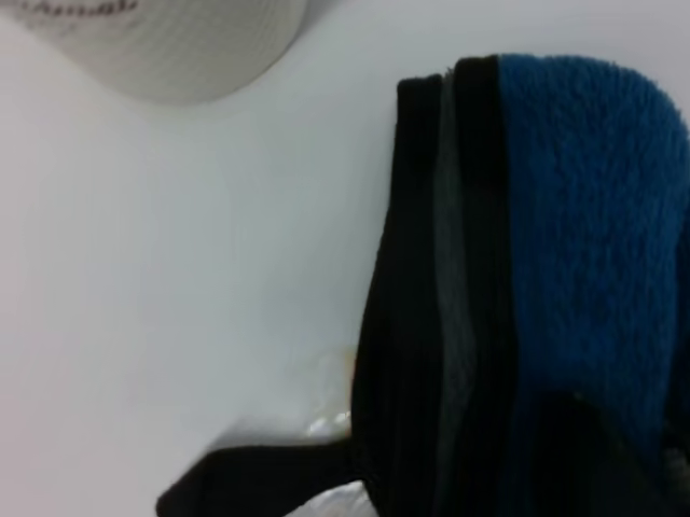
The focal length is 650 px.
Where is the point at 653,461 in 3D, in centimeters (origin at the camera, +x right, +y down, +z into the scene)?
(5.3, 3.3, 11.1)

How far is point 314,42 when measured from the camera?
0.473ft

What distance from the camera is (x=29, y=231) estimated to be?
0.467 feet

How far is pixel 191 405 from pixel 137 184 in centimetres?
4.9

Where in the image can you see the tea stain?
(336, 372)

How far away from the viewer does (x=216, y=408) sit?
0.137 m

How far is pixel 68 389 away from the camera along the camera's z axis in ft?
0.454

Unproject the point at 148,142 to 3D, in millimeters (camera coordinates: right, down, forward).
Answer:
(-41, -26, 143)

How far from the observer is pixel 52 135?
0.473 feet

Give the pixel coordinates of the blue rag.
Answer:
(570, 269)

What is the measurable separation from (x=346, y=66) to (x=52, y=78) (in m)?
0.065

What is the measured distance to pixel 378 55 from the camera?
0.143 meters

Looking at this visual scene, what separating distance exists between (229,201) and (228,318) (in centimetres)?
2.5

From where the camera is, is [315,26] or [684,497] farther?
[315,26]

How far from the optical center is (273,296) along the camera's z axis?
0.139 m

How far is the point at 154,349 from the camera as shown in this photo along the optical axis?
13.9cm

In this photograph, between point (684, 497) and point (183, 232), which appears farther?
point (183, 232)
